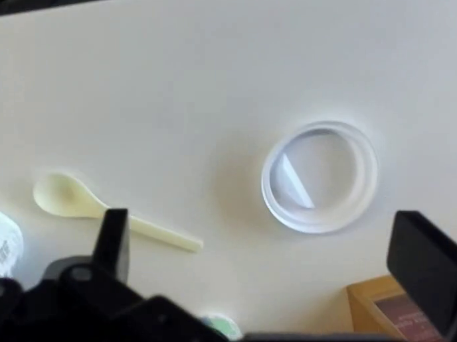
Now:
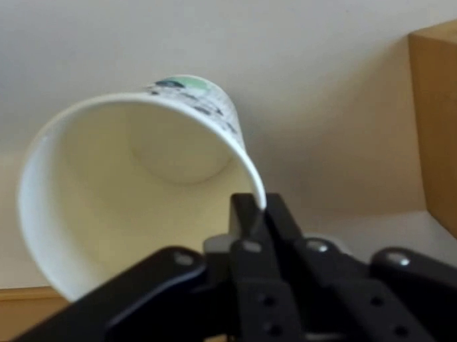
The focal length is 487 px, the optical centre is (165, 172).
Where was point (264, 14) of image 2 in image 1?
[258, 275]
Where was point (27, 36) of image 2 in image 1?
hidden
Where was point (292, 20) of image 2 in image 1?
[276, 279]
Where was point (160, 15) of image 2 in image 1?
[193, 276]
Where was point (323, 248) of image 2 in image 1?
on the gripper
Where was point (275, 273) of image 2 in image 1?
on the gripper
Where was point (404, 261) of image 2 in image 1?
on the gripper
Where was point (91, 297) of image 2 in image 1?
on the gripper
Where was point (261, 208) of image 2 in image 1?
on the gripper
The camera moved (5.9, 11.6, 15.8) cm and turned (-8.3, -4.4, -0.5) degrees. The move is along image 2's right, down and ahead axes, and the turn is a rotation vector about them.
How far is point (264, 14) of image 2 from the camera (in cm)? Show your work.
Match in image 1: (258, 275)
Lens distortion: small
Without the rotation = (258, 275) rotated by (8.3, 4.4, 0.5) degrees = (295, 205)
Shift in y = 205 - 14 = 191 px
Pixels from centre = 205 - 172 = 33 px
Depth = (focal length * move down - pixels from centre * move ahead) / shift = (487 * 11.6 - 33 * 15.8) / 191 = (5649.2 - 521.4) / 191 = 5127.8 / 191 = 26.8 cm
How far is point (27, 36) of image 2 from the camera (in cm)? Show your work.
Match in image 1: hidden, so can't triangulate
Estimated depth ≈ 27.5 cm
